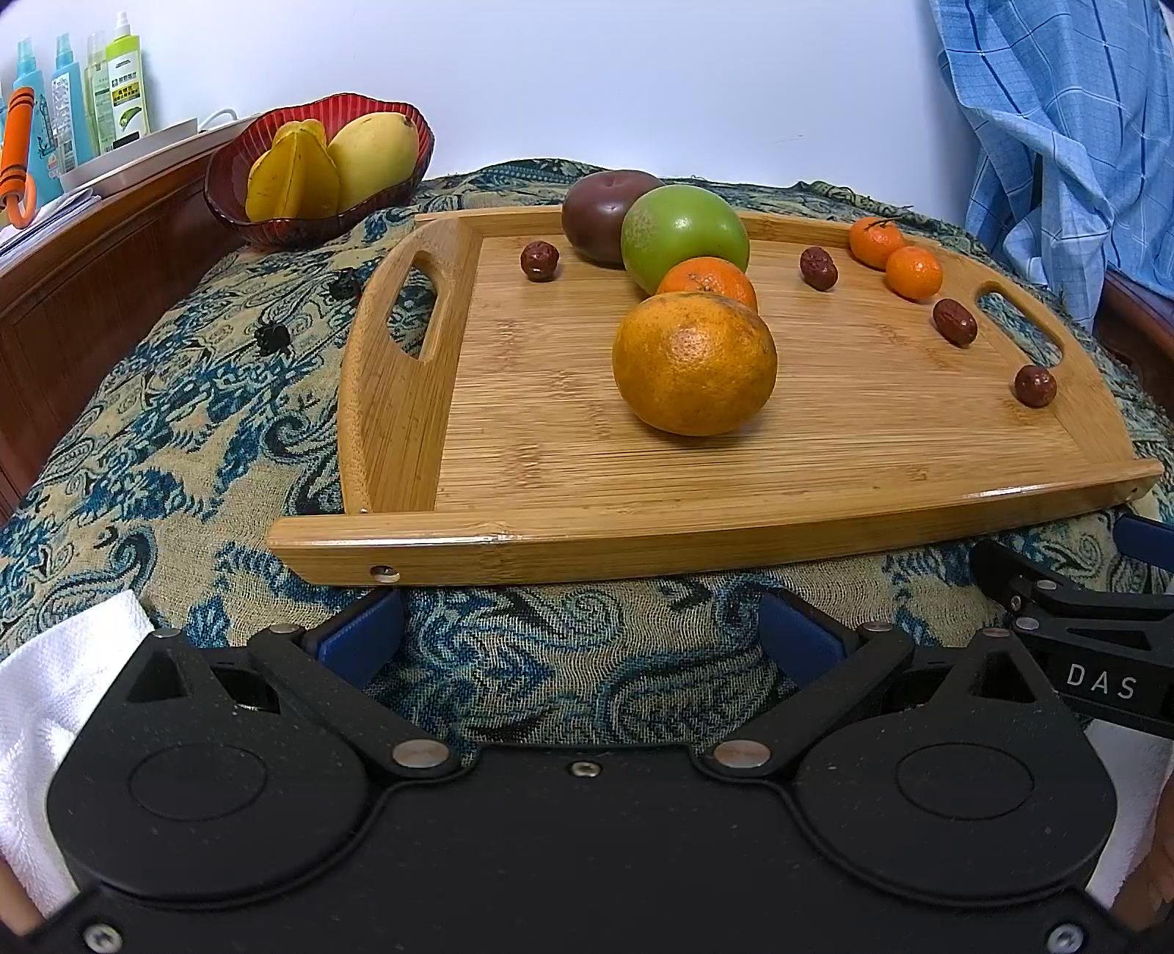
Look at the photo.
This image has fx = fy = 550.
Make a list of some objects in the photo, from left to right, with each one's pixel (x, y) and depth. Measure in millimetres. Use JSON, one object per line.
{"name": "red fruit bowl", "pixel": [225, 182], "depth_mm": 368}
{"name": "yellow mango", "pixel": [297, 178], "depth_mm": 332}
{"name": "yellow mango", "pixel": [373, 153], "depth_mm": 362}
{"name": "wooden serving tray", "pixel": [486, 434], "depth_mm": 186}
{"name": "dark purple fruit", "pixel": [539, 259], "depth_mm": 261}
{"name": "dark purple fruit", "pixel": [594, 209], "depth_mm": 262}
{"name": "green round fruit", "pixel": [668, 226], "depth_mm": 214}
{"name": "orange citrus fruit", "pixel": [690, 363], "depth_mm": 152}
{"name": "orange citrus fruit", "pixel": [716, 275], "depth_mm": 198}
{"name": "dark purple fruit", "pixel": [818, 269], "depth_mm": 270}
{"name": "orange citrus fruit", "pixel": [872, 240], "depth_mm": 298}
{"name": "orange citrus fruit", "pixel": [913, 272], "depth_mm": 268}
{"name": "dark purple fruit", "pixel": [954, 321], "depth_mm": 239}
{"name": "dark purple fruit", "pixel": [1034, 386], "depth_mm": 202}

